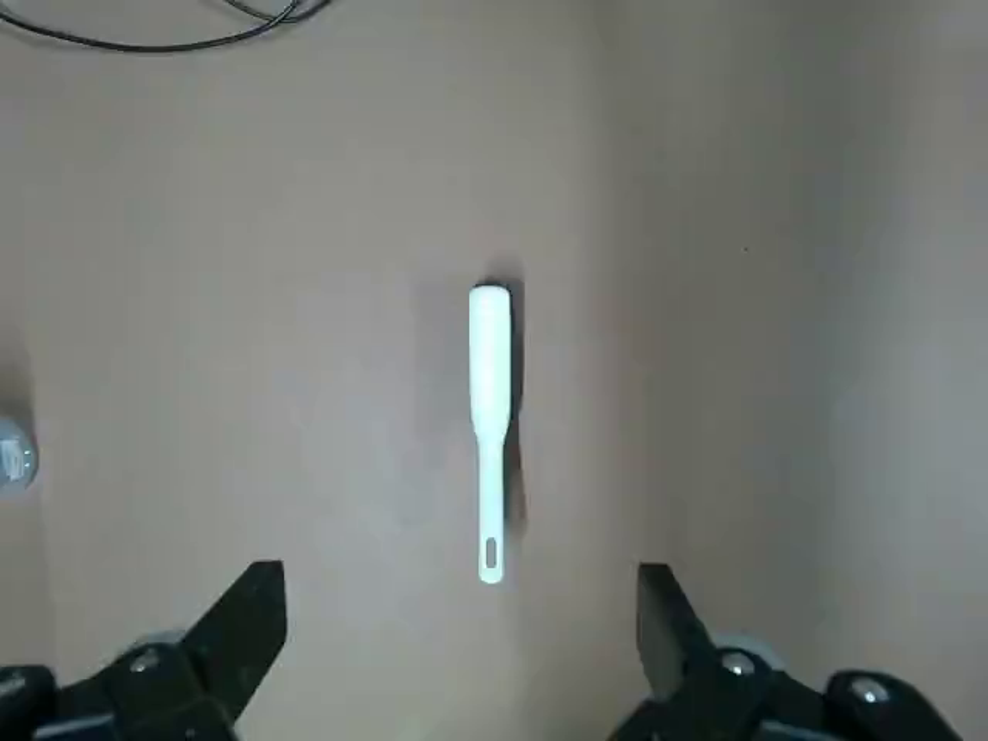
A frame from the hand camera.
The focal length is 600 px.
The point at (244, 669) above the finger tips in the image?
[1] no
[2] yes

[1] no

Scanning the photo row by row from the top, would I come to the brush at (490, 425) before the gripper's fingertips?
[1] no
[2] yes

[2] yes

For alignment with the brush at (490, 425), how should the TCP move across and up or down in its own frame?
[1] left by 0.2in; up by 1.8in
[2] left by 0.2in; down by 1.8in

[2] left by 0.2in; down by 1.8in

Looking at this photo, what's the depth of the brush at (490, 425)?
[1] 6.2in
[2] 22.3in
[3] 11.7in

[2] 22.3in

